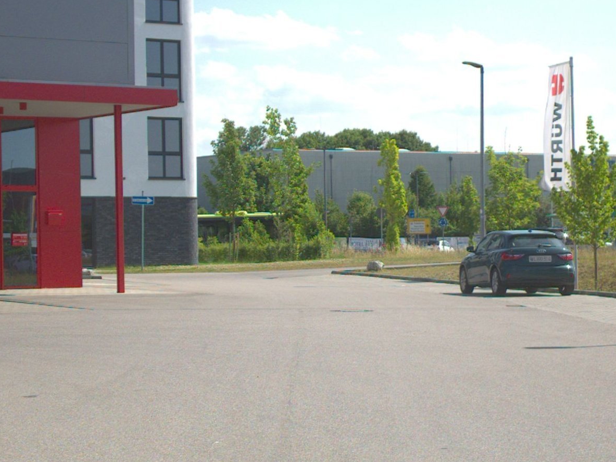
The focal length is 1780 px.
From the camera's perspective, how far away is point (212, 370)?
1842cm

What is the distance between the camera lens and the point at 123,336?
79.3 ft

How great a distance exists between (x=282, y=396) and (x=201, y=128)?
193 ft

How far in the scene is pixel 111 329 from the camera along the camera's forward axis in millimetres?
25320

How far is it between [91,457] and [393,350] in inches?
383

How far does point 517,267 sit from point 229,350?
56.9 feet

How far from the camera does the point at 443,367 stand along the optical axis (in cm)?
1846

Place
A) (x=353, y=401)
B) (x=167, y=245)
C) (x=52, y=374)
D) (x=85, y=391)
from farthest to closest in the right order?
(x=167, y=245), (x=52, y=374), (x=85, y=391), (x=353, y=401)

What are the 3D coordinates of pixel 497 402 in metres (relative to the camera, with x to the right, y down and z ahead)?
(1.59, 1.43, 14.93)

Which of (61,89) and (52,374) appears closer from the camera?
(52,374)

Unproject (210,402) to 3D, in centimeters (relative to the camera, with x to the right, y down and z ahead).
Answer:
(-82, 144, 1508)

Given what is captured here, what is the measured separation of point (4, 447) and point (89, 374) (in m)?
5.78

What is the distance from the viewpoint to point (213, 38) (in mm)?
74573

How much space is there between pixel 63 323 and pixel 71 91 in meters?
11.3

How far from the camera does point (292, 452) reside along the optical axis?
38.9 feet

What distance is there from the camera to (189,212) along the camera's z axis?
73.5 meters

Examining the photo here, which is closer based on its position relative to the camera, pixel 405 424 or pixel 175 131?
pixel 405 424

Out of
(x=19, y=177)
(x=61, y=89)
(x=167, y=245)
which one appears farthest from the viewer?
(x=167, y=245)

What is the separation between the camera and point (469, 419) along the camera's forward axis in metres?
13.7

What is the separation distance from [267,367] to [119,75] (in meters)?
20.7

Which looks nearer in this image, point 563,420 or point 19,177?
point 563,420

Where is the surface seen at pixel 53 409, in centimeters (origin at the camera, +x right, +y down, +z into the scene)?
(-208, 145, 1457)

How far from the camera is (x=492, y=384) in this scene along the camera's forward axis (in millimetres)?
16527
